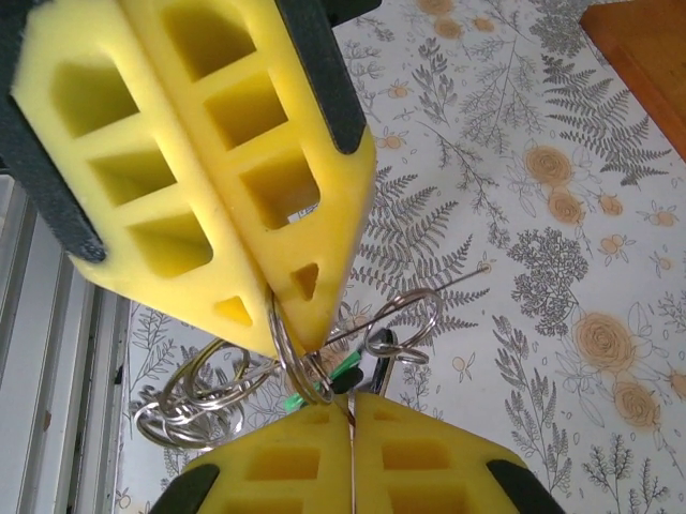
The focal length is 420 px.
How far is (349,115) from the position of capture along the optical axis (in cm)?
6.4

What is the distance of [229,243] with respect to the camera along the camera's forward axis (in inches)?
2.59

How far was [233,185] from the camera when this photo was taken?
64mm

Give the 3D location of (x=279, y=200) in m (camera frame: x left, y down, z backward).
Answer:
(0.012, -0.010, -0.078)

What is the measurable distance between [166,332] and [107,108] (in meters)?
0.218

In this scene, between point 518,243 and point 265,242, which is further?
point 518,243

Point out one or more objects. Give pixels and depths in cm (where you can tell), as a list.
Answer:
- green-headed key (343,366)
- floral tabletop (557,268): 30.2 cm
- keyring (285,359)

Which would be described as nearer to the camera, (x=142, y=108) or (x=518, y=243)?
(x=142, y=108)

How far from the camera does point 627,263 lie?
1.012 ft

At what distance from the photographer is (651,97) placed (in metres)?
0.376

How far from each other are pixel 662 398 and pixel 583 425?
2.36 inches

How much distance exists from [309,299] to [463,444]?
35 millimetres

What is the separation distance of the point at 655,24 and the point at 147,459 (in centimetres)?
56.9

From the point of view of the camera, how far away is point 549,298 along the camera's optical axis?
0.954 feet

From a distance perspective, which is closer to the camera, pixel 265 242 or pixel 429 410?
pixel 265 242

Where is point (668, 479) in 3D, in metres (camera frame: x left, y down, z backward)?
(-0.191, 0.132, -0.246)

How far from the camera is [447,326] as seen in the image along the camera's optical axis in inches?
10.88

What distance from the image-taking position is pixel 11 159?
6.1cm
